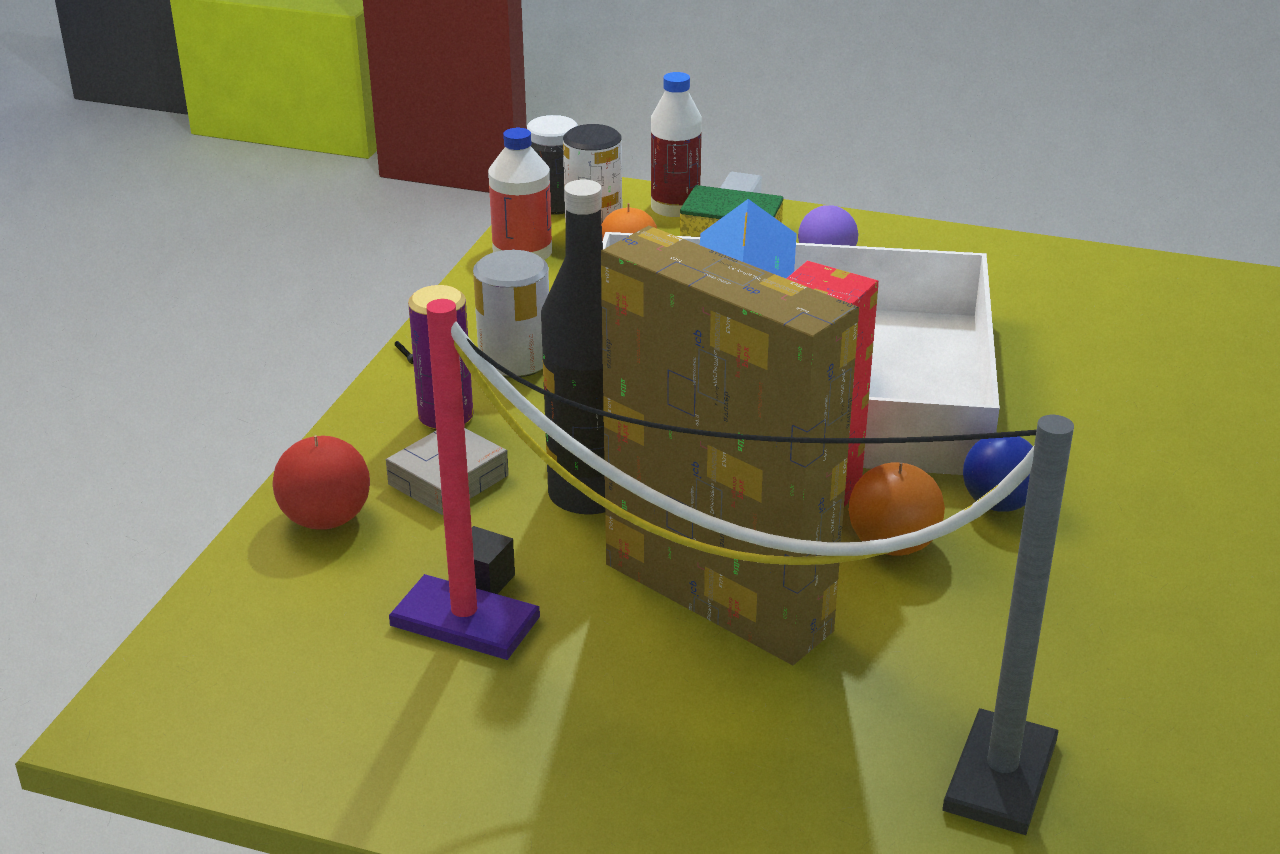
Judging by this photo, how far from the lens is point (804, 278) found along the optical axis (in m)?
1.43

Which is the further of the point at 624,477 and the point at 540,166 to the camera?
the point at 540,166

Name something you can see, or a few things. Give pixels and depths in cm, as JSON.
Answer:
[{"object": "bottle", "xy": [520, 197], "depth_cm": 186.8}, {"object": "ball", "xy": [828, 227], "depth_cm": 186.6}]

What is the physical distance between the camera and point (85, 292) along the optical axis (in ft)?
11.53

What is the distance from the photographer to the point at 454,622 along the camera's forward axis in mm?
1371

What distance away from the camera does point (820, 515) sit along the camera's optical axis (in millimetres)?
1289

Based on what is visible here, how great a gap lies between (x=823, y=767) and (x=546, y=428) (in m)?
0.32

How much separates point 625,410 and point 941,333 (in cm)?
54.3

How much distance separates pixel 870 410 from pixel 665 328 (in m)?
0.33

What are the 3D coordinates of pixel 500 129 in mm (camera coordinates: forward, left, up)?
(3801, 311, 663)

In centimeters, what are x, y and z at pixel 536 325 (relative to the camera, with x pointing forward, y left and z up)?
(168.5, 10.2, 10.0)

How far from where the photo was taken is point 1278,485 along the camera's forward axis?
155.3 centimetres

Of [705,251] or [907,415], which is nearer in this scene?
[705,251]

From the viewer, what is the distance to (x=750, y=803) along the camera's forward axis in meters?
1.23

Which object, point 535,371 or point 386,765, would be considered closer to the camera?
point 386,765

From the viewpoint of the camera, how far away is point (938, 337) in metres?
1.77

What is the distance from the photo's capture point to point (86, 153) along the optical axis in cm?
409.1

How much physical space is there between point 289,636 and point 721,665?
35.0 centimetres
